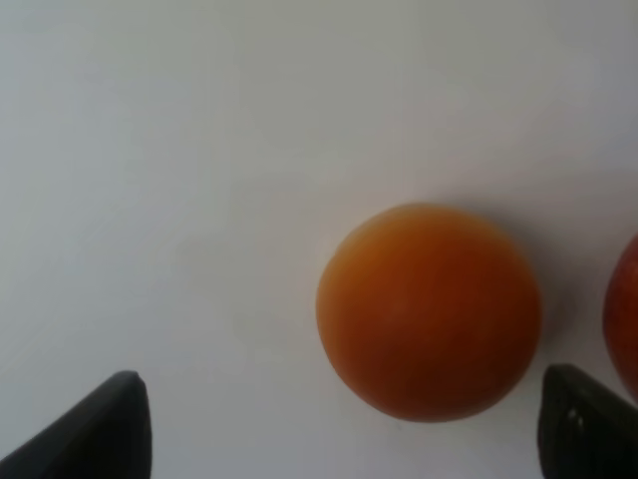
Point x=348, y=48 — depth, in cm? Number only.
18.2

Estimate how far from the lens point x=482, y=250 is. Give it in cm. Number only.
17.1

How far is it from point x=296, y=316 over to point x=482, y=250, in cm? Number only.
6.4

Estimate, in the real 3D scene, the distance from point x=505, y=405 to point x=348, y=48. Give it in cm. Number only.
12.7

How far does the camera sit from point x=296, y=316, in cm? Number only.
19.9

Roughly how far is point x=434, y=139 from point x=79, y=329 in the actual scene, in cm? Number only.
12.9

